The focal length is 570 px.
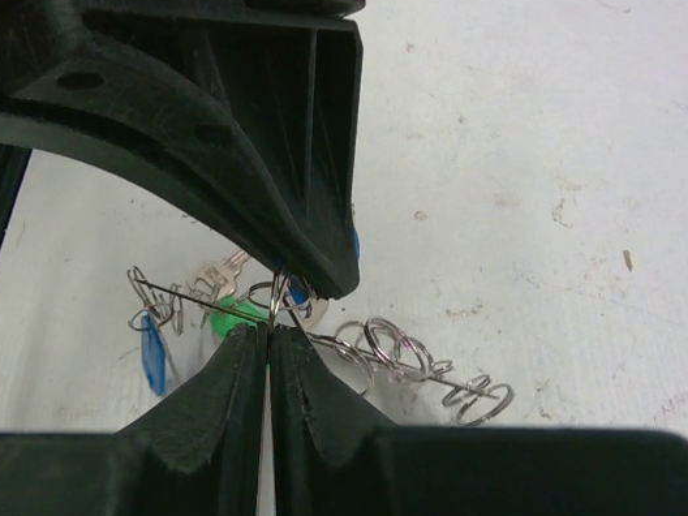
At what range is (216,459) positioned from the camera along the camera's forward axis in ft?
0.229

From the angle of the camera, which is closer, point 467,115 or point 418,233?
point 418,233

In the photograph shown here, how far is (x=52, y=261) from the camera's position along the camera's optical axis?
0.988 ft

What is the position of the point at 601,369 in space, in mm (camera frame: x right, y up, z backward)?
(122, -53, -283)

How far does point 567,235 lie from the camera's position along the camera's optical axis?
321 millimetres

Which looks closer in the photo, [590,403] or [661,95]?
[590,403]

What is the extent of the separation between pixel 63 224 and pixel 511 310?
0.827 feet

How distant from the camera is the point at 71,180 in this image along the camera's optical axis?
329 mm

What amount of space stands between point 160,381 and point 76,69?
0.206 m

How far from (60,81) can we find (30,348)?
0.229m

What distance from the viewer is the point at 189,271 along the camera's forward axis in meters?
0.300

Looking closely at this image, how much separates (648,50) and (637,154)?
0.092 m

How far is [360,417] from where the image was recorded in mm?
86

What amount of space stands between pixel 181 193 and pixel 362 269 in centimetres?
17.2

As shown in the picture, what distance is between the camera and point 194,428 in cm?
7.8

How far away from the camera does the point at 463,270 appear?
12.12 inches

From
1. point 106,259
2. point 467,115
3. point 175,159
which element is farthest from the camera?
point 467,115

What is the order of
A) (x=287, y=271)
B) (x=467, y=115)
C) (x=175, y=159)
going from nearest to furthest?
1. (x=175, y=159)
2. (x=287, y=271)
3. (x=467, y=115)

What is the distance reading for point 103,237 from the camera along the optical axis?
30.9 centimetres

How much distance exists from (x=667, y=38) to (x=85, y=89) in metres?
0.416

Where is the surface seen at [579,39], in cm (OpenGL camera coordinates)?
(15.6, 14.6, -40.0)

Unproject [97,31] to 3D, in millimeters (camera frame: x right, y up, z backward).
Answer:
(-39, 36, -87)

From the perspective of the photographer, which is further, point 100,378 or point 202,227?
point 202,227
